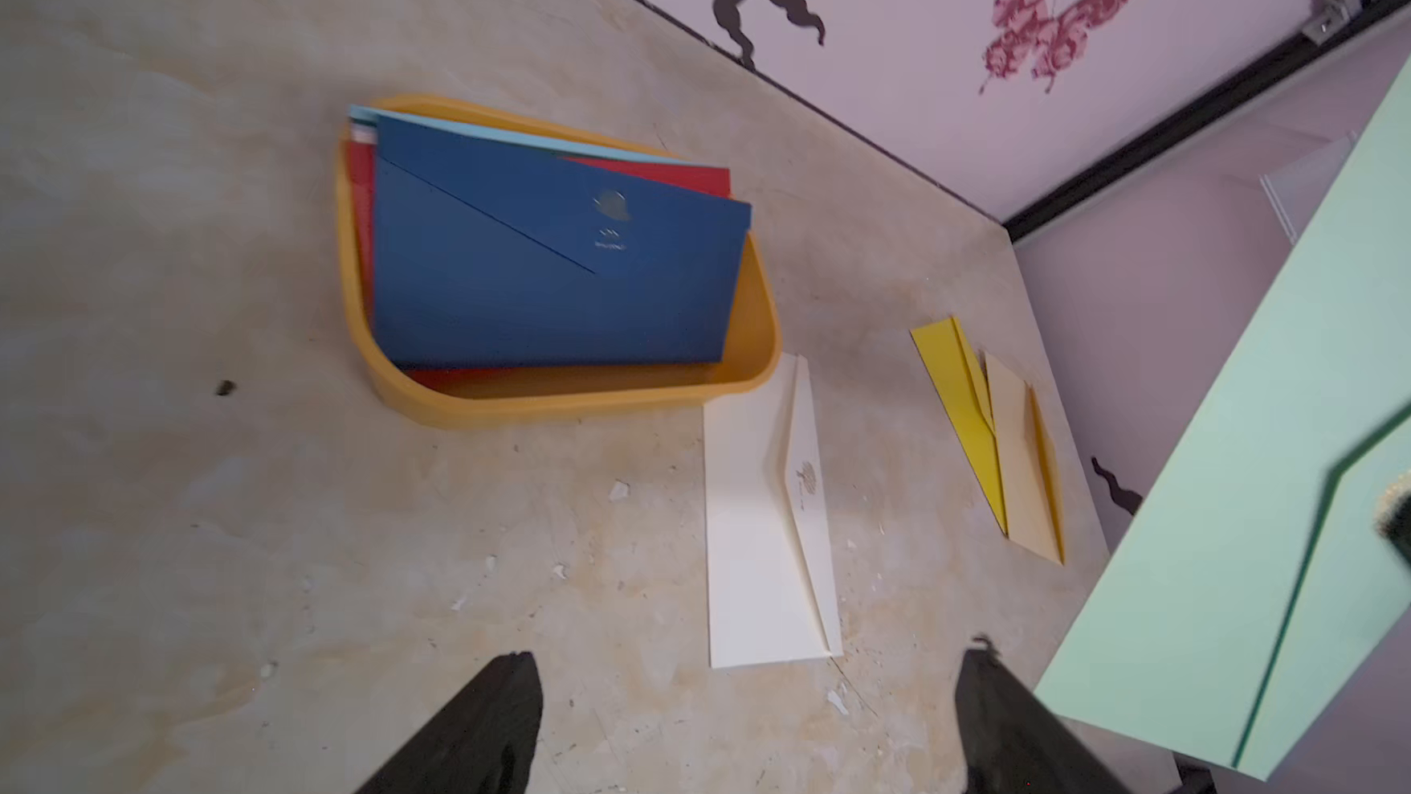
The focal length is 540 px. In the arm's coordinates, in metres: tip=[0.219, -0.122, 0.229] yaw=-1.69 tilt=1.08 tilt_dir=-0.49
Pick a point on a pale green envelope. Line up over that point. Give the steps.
Pale green envelope: pixel (1252, 591)
Going straight down, the gripper lands at: (473, 689)
Offset right in the image ≈ 0.188 m
Offset up in the image ≈ 0.026 m
Image right, in the arm's axes = (cos(yaw), sin(yaw)) = (cos(-1.69), sin(-1.69)) = (-0.119, -0.993)
Image up, in the arm's axes = (-sin(yaw), cos(yaw)) = (0.993, -0.119)
Move = offset right × image right + offset up × image up = 0.188 × (-0.119, -0.993) + 0.026 × (0.993, -0.119) = (0.003, -0.190) m
Goal = tip + move = (0.219, -0.122) + (0.003, -0.190) = (0.222, -0.312) m
Length of the move = √(0.003² + (-0.190)²) = 0.190 m
Lined up before moving (within 0.02 m)? 0.190 ≥ 0.02, so no
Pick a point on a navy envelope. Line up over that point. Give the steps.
Navy envelope: pixel (545, 260)
Going straight down, the gripper lands at: (473, 689)
Offset right in the image ≈ -0.018 m, after correcting for the viewing angle (in raw pixels, the point is right of the landing spot)
Offset up in the image ≈ 0.186 m
Image right, in the arm's axes = (cos(yaw), sin(yaw)) = (cos(-1.69), sin(-1.69)) = (-0.119, -0.993)
Image up, in the arm's axes = (-sin(yaw), cos(yaw)) = (0.993, -0.119)
Move = offset right × image right + offset up × image up = -0.018 × (-0.119, -0.993) + 0.186 × (0.993, -0.119) = (0.187, -0.004) m
Goal = tip + move = (0.219, -0.122) + (0.187, -0.004) = (0.406, -0.126) m
Length of the move = √(0.187² + (-0.004)²) = 0.187 m
Lined up before moving (within 0.02 m)? 0.187 ≥ 0.02, so no
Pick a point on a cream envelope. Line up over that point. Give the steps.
Cream envelope: pixel (764, 484)
Going straight down, the gripper lands at: (473, 689)
Offset right in the image ≈ 0.175 m
Offset up in the image ≈ 0.125 m
Image right, in the arm's axes = (cos(yaw), sin(yaw)) = (cos(-1.69), sin(-1.69)) = (-0.119, -0.993)
Image up, in the arm's axes = (-sin(yaw), cos(yaw)) = (0.993, -0.119)
Move = offset right × image right + offset up × image up = 0.175 × (-0.119, -0.993) + 0.125 × (0.993, -0.119) = (0.103, -0.189) m
Goal = tip + move = (0.219, -0.122) + (0.103, -0.189) = (0.322, -0.311) m
Length of the move = √(0.103² + (-0.189)²) = 0.215 m
Lined up before moving (within 0.02 m)? 0.215 ≥ 0.02, so no
